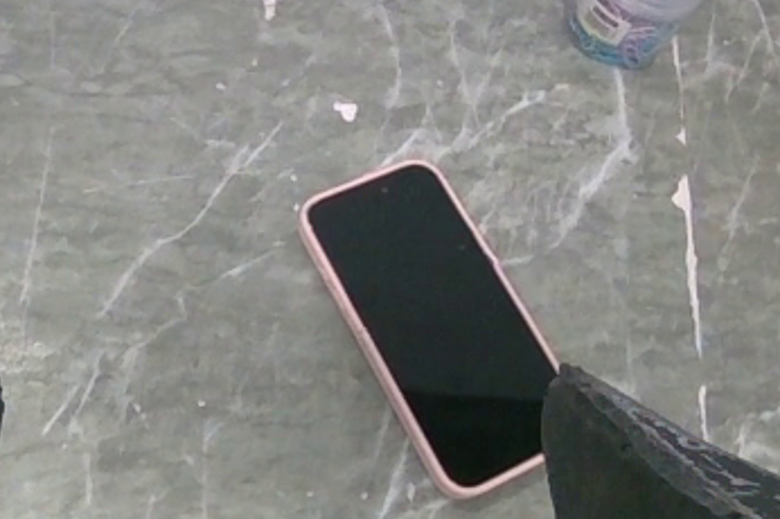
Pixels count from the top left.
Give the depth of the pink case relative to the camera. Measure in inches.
15.9 in
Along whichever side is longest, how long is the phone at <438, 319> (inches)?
5.9 in
